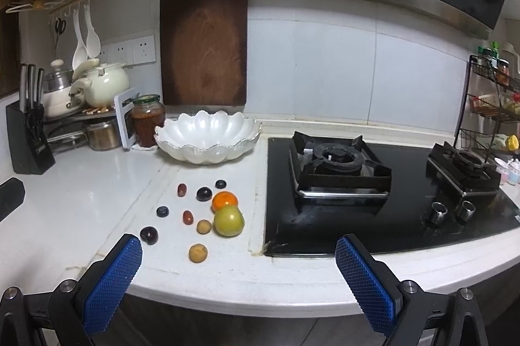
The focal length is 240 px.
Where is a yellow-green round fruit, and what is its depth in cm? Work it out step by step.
Pixel: (227, 220)
Endpoints: (221, 207), (235, 235)
Span in pixels = sqrt((235 - 221)^2 + (235 - 207)^2) = 31 px
True span ≈ 4.7 cm
Depth = focal length * true span / span in pixels = 240 * 4.7 / 31 = 36.4 cm
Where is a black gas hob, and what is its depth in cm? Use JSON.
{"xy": [300, 225], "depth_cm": 36.8}
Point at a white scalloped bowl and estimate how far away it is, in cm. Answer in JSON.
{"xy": [204, 138], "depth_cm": 69.4}
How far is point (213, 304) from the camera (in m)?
0.264
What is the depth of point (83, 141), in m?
0.740
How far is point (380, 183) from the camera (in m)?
0.409
